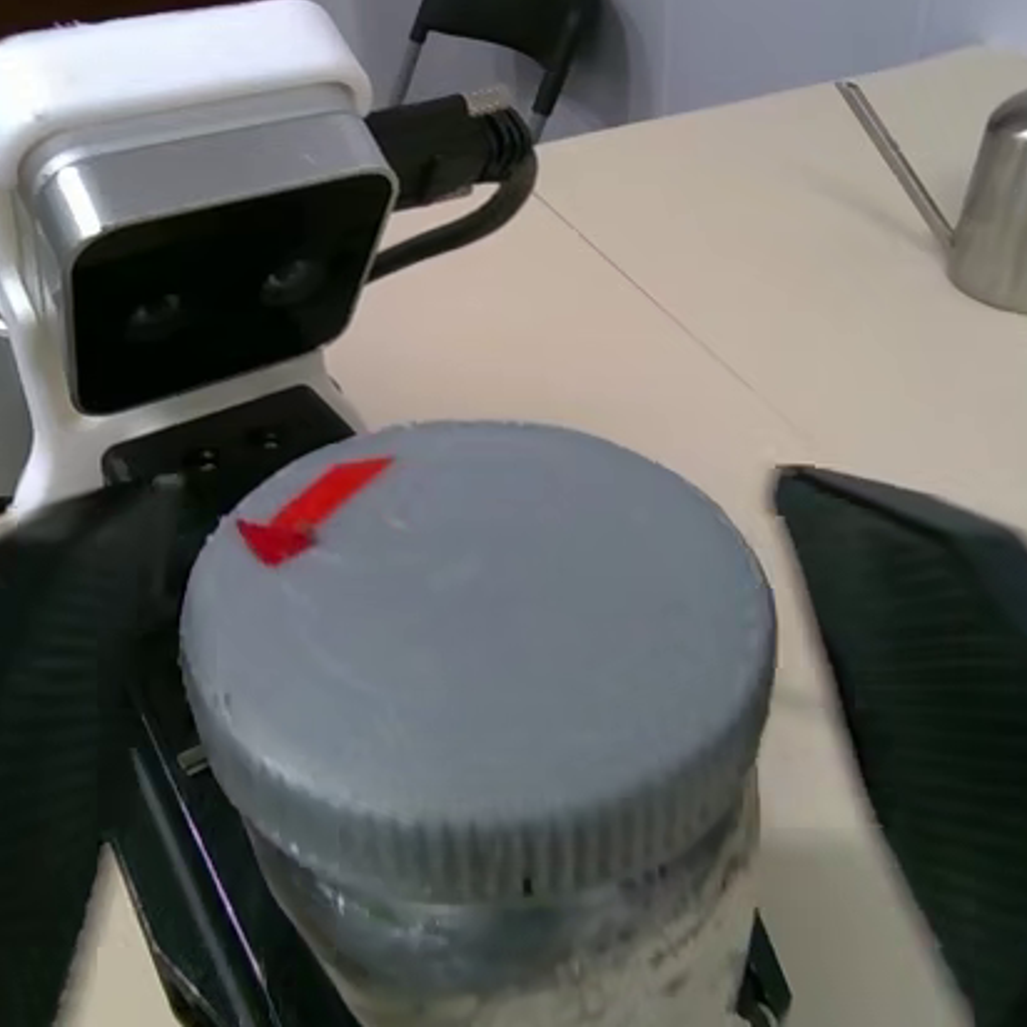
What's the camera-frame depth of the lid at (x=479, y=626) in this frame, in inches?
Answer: approx. 2.9in
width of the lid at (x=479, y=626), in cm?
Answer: approx. 4.3cm
